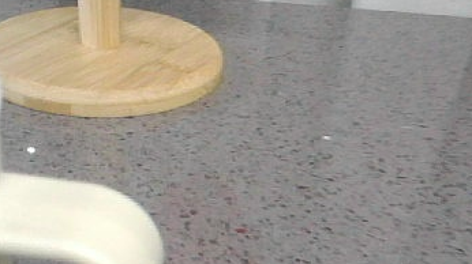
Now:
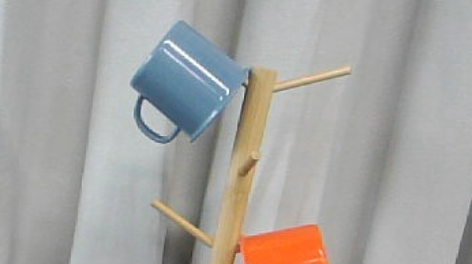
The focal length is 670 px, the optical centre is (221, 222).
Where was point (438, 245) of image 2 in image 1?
out of view
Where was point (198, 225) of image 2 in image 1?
out of view
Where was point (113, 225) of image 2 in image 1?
out of view
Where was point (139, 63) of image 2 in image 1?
out of view
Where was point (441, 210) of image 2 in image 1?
out of view
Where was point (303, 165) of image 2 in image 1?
out of view
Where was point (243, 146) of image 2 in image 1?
out of view
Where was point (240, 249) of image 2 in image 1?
out of view
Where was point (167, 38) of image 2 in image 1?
out of view
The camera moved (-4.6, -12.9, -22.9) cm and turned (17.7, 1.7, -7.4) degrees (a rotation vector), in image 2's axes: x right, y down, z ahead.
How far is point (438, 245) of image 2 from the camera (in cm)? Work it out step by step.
Same point in image 1: out of view, so can't triangulate
Estimated depth ≈ 68.7 cm
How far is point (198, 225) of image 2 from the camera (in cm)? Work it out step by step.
Same point in image 1: out of view, so can't triangulate
Estimated depth ≈ 74.4 cm
